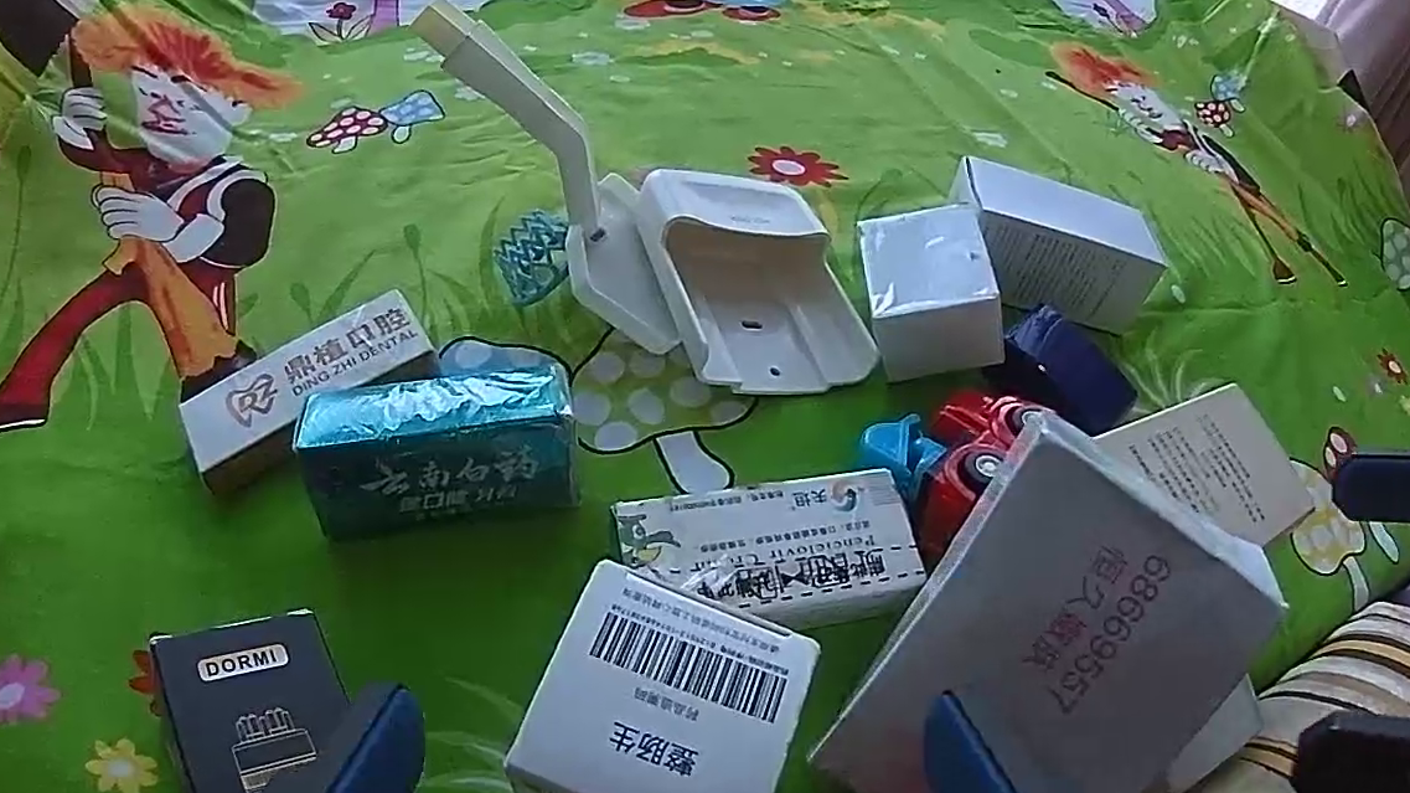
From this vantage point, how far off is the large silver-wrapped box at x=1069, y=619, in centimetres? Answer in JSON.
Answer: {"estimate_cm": 13.0}
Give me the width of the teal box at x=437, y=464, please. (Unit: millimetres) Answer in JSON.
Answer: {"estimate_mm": 36}
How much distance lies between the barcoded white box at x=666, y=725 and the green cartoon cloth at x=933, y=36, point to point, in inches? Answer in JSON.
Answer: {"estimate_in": 18.6}
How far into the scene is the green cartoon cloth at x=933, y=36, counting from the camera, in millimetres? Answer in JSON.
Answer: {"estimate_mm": 410}
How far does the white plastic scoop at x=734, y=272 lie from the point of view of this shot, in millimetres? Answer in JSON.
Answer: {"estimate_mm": 241}
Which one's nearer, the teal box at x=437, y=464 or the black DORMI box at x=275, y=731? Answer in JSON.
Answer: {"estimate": "black DORMI box"}
